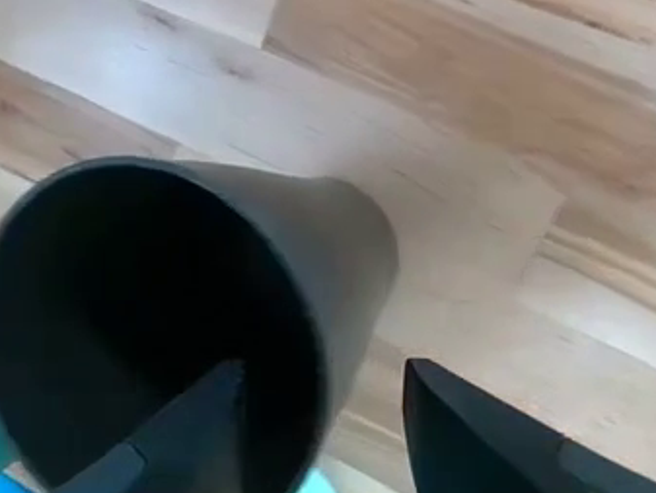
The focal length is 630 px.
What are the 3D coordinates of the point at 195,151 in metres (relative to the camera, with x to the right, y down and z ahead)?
(-0.053, -0.038, 0.249)

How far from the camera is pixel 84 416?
5.48 inches

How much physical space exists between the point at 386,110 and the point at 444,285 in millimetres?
66

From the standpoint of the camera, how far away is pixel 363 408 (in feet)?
0.81

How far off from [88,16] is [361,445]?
0.20 metres

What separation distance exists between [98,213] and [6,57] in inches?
6.68

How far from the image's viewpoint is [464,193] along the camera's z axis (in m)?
0.23

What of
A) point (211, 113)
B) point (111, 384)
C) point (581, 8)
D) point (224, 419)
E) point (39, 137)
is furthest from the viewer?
point (39, 137)

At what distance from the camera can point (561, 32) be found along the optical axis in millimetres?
213

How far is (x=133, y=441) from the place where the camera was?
7.0 cm

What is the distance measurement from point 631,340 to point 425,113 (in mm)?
103

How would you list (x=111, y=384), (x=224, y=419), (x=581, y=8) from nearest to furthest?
(x=224, y=419) → (x=111, y=384) → (x=581, y=8)

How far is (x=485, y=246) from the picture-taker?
0.744ft

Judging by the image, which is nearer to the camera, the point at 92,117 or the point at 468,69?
the point at 468,69

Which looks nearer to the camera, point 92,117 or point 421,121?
point 421,121

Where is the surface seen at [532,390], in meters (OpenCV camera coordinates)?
(0.072, 0.052, 0.229)

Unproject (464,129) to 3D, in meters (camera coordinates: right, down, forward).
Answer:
(0.046, -0.040, 0.224)

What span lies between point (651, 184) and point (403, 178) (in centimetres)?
7.8

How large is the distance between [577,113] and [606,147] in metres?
0.01

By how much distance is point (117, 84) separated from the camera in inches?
10.00

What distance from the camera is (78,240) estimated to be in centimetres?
14.0

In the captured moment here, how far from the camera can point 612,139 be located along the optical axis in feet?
0.70
